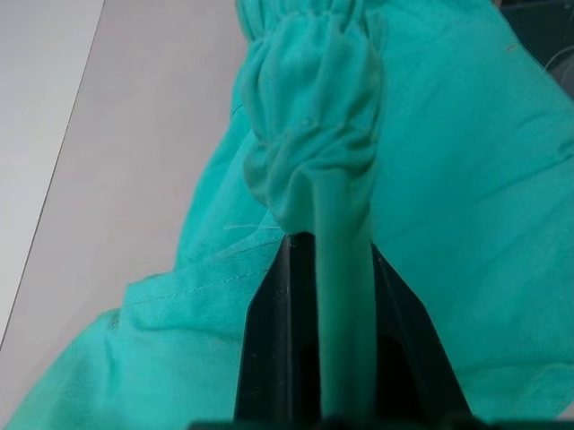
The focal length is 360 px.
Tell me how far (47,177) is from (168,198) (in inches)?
5.35

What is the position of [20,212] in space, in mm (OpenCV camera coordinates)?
(-223, -3, 291)

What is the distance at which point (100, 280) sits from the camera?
0.236 meters

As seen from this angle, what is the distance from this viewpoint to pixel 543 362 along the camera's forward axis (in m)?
0.132

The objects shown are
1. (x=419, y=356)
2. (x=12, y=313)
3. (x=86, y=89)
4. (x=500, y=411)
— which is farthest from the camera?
(x=86, y=89)

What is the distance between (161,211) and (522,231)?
21.4 centimetres

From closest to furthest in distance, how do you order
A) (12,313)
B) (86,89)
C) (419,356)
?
(419,356) → (12,313) → (86,89)

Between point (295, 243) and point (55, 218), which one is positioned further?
point (55, 218)

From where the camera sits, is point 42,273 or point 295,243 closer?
point 295,243

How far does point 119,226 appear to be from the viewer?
0.253m

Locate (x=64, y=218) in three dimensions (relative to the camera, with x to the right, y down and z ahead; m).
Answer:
(-0.174, 0.001, 0.274)

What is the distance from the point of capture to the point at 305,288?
67 mm

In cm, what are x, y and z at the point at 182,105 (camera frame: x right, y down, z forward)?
(-8.7, -9.5, 29.8)

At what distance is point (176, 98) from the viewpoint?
304 mm

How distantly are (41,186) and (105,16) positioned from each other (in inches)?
9.59

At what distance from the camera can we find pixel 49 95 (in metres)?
0.364

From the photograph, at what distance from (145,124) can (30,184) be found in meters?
0.116

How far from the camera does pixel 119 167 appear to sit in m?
0.282

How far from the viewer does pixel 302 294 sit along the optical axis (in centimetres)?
6.6

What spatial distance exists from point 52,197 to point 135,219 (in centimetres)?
9.6

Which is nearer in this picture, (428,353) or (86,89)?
(428,353)

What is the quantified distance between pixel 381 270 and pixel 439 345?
1.7 centimetres

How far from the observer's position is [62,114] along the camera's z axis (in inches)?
13.48
